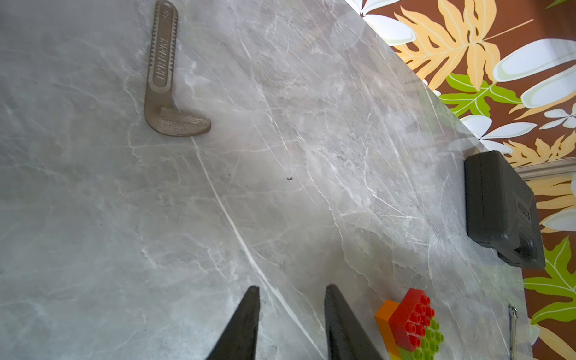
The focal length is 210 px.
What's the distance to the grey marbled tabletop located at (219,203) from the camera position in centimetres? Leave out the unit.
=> 20.0
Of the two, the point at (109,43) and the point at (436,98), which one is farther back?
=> point at (436,98)
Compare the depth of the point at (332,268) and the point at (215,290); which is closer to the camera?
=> point at (215,290)
